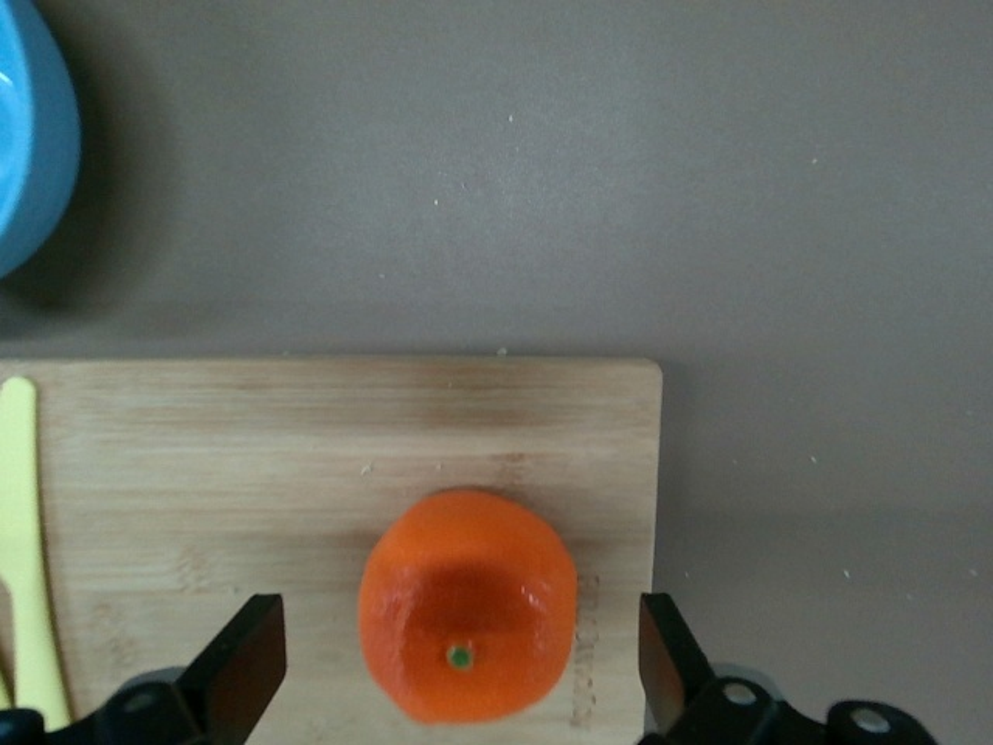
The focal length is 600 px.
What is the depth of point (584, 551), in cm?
23.7
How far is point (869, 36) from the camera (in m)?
0.224
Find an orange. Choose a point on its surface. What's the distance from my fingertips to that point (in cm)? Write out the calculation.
Where the fingertips would meet: pixel (463, 606), depth ~ 16.4 cm
Orange: pixel (466, 609), depth ~ 18.0 cm
Forward = object depth - fingertip depth = 18.0 - 16.4 = 1.6 cm
Right of the fingertips ~ 0.0 cm
Down from the fingertips ~ 0.7 cm
Distance = sqrt(forward**2 + right**2 + down**2) = sqrt(1.6**2 + 0.0**2 + 0.7**2) = 1.7 cm
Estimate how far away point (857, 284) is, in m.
0.238
